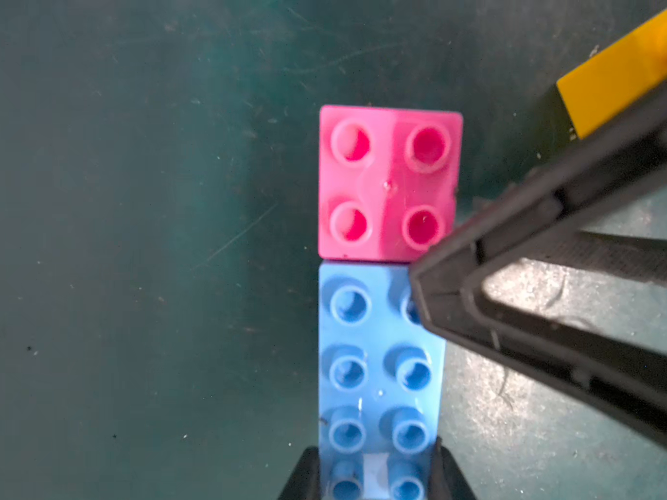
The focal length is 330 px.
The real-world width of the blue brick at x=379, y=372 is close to 32 mm.
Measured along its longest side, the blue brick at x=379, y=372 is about 63 mm.
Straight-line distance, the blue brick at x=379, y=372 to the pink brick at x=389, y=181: 46 mm.
